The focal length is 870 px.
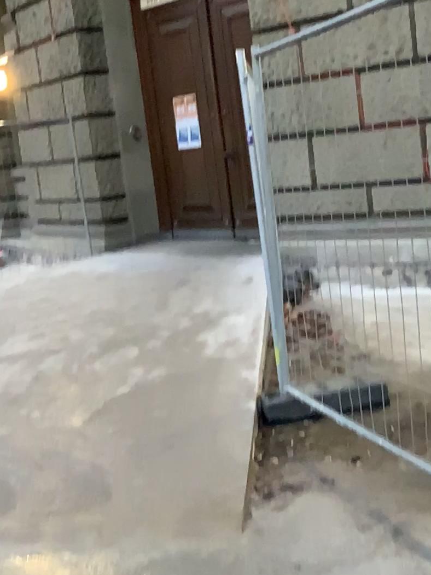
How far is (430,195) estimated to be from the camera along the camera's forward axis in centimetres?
308

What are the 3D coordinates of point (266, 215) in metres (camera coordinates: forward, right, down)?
(4.54, 0.27, -0.37)

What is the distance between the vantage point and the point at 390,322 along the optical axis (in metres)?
3.53

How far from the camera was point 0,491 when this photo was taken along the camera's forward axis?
13.3 ft

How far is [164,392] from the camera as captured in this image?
5042 millimetres

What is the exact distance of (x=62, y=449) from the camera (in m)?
4.46

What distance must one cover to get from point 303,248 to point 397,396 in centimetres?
96

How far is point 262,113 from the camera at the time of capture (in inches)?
170

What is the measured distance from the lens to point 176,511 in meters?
3.64

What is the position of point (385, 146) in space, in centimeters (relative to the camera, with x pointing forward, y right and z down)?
(333, 66, -55)

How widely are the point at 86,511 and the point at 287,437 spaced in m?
1.15

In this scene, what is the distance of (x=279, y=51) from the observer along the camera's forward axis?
13.3ft

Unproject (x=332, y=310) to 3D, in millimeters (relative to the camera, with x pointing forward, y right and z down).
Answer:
(3986, 537, 104)

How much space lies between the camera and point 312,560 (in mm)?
3099
